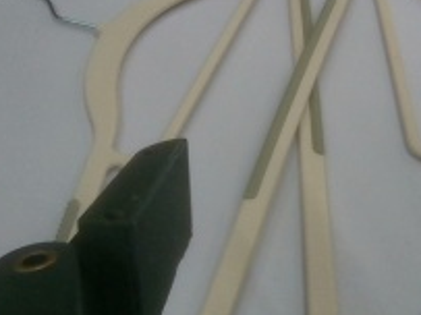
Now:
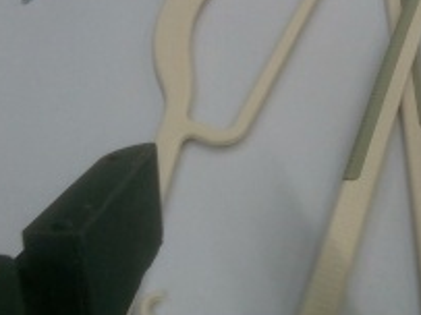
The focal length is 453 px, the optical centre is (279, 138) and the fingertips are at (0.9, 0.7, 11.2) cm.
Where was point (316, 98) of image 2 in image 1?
[225, 128]
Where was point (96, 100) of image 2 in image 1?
[30, 135]
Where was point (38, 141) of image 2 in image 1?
out of view
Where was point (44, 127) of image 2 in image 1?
out of view
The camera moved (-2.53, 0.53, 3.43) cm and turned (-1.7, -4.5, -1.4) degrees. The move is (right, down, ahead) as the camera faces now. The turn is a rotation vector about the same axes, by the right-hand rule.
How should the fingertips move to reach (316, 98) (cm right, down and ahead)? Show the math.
In image 1: (225, 128)
Lens distortion: small
With the camera's turn undone = (225, 128) rotated by (1.7, 4.5, 1.4) degrees = (261, 114)
Parallax in x = 261 - 316 = -55 px
Pixels from centre = 261 - 279 = -18 px
Depth = (focal length * move right - pixels from centre * move ahead) / parallax = (453 * (-2.53) - (-18) * 3.43) / (-55) = (-1146.09 - (-61.74)) / (-55) = -1084.35 / (-55) = 19.7 cm
Right of the camera = (x - centre x) * depth / focal length = (316 - 279) * 19.7 / 453 = 1.6 cm
Down from the camera = (y - centre y) * depth / focal length = (98 - 138) * 19.7 / 453 = -1.7 cm
From the fingertips = (right, down, depth) - fingertips = (1.6, -1.7, 19.7) - (0.9, 0.7, 11.2) = (0.7, -2.4, 8.5) cm
Between the fingers? no
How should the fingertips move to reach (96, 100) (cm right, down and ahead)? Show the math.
In image 1: (30, 135)
Lens distortion: small, but the parallax is too slight for a reliable depth
Depth by eye ≈ 19.8 cm
Right of the camera = (x - centre x) * depth / focal length = (96 - 279) * 19.8 / 453 = -8.0 cm
Down from the camera = (y - centre y) * depth / focal length = (100 - 138) * 19.8 / 453 = -1.7 cm
From the fingertips = (right, down, depth) - fingertips = (-8.0, -1.7, 19.8) - (0.9, 0.7, 11.2) = (-8.9, -2.4, 8.6) cm
Between the fingers? no
